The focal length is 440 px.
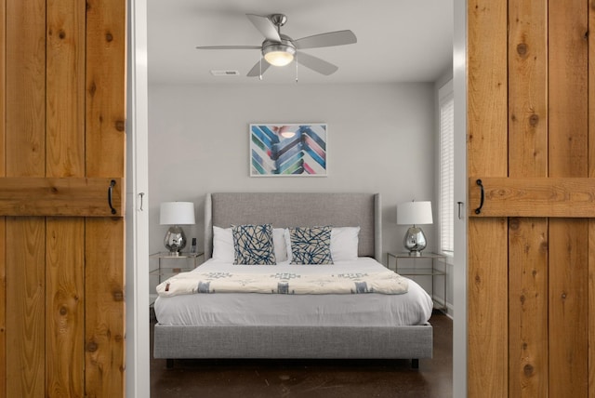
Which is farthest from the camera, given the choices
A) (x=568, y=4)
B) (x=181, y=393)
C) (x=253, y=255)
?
(x=253, y=255)

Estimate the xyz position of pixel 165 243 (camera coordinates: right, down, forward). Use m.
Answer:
(-1.56, 0.52, 5.12)

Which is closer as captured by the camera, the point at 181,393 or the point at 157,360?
the point at 181,393

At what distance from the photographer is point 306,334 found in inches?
125

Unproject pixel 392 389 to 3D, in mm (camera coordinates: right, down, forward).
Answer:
(639, 1275, 2924)

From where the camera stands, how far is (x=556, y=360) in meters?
1.58

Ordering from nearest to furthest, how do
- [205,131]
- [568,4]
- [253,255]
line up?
[568,4], [253,255], [205,131]

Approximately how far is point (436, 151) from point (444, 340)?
2366 mm

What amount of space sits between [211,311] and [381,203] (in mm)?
2858

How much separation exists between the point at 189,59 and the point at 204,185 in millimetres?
1570

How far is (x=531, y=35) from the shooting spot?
1.61 meters

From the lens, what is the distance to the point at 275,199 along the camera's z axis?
209 inches

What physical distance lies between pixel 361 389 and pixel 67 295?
6.68ft

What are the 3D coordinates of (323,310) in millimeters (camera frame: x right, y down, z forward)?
(194, 815, 3197)

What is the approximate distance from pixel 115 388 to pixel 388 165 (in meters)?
4.38

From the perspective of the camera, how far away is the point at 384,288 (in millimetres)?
3197

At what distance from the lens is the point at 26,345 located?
162 cm

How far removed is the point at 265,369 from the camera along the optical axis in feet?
10.7

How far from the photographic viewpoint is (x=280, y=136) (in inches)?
215

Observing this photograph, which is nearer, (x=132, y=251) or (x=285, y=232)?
(x=132, y=251)

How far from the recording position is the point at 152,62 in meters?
4.68

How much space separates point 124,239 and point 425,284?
444 cm
